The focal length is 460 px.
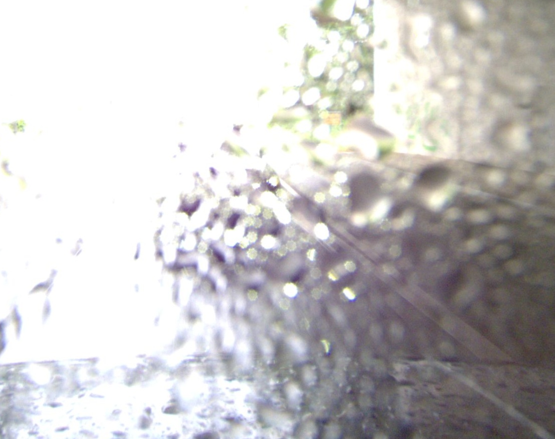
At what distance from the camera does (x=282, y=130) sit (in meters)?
39.8

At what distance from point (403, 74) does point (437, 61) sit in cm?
256

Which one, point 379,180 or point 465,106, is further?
point 465,106

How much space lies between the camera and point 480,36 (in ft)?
42.2

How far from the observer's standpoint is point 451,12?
1401 centimetres

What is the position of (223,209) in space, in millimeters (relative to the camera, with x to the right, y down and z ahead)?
(-691, -139, 5587)

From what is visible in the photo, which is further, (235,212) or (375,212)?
(375,212)

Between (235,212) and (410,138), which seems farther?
(410,138)

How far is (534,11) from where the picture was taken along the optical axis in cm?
1088

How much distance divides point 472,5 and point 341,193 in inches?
283

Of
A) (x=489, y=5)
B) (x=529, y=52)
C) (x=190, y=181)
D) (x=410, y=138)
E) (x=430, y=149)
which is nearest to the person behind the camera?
(x=190, y=181)

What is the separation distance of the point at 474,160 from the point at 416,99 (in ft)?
13.0

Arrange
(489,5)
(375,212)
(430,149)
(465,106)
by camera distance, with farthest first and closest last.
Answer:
(430,149)
(465,106)
(489,5)
(375,212)

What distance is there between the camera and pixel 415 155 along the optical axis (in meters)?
17.4

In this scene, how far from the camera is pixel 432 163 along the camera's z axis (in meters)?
15.0

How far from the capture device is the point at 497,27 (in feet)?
39.8

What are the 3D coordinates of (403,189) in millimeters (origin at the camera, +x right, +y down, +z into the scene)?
(2678, -783, 10956)

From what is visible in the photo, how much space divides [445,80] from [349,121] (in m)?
16.2

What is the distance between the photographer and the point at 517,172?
12.3 m

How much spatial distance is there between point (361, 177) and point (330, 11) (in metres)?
21.6

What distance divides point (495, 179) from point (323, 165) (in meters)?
5.76

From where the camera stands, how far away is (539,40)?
10.9 meters

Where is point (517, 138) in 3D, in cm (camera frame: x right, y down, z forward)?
(561, -210, 1208)
